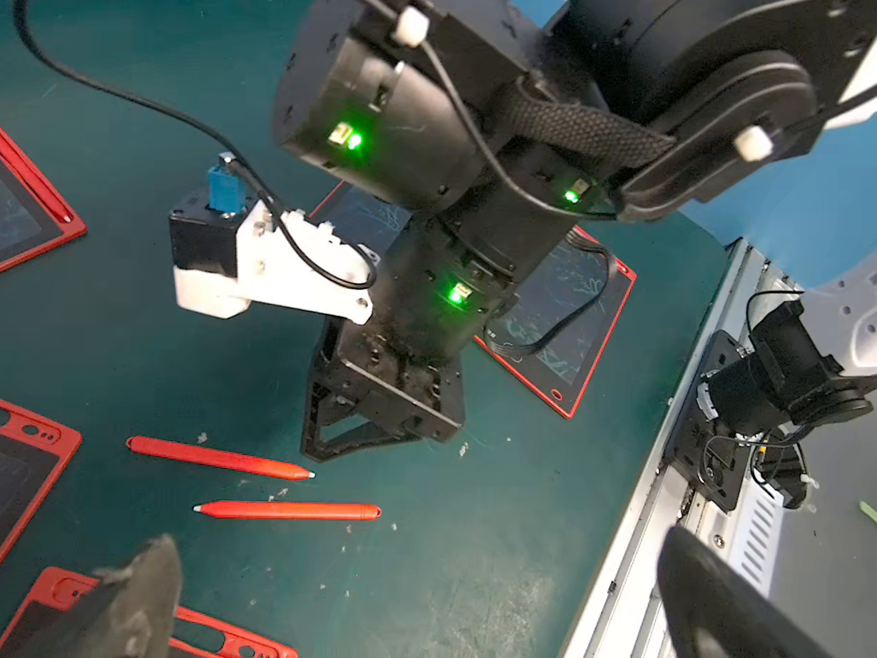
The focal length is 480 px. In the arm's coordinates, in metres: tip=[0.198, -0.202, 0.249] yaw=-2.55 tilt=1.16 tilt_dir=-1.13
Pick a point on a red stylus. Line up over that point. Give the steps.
Red stylus: pixel (192, 454)
Going straight down, the gripper lands at: (283, 623)
Gap right in the picture ~ -0.070 m
Gap up in the picture ~ 0.081 m
Picture right, in the arm's axes = (cos(yaw), sin(yaw)) = (cos(-2.55), sin(-2.55)) = (-0.830, -0.558)
Picture up, in the arm's axes = (-sin(yaw), cos(yaw)) = (0.558, -0.830)
Move = gap right * picture right + gap up * picture up = -0.070 * (-0.830, -0.558) + 0.081 * (0.558, -0.830) = (0.103, -0.028) m
New position = tip + move = (0.198, -0.202) + (0.103, -0.028) = (0.301, -0.230) m
Distance to move = sqrt(0.103**2 + (-0.028)**2) = 0.107 m
Lined up to begin with (within 0.02 m)? 0.107 >= 0.02, so no
